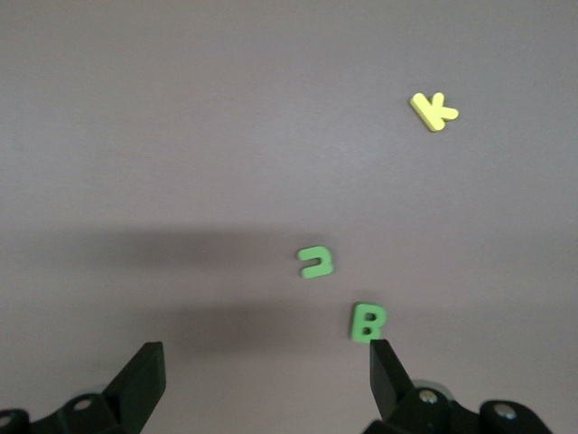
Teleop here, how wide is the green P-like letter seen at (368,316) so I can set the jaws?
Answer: 25 millimetres
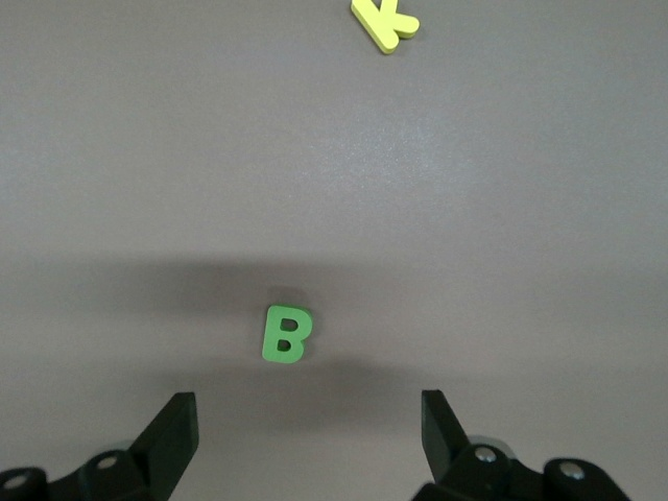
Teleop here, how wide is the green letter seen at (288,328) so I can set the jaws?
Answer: 22 millimetres
